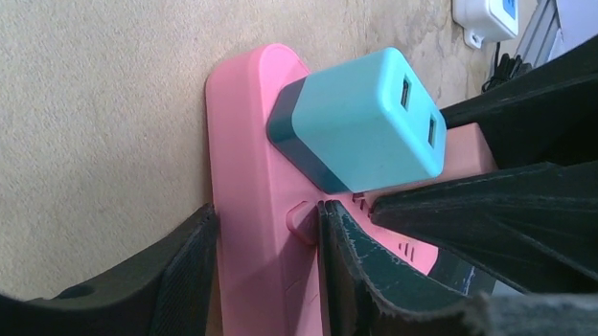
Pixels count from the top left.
(1) Suppose someone mistakenly exchanged the positions of the pink socket strip and the teal charger. Would the pink socket strip end up on the left or right of the teal charger from this camera's view?
Solution: right
(2) Does nudging the teal charger on its left side, as the camera sees it, move it farther or closer, relative to the pink socket strip?
Solution: farther
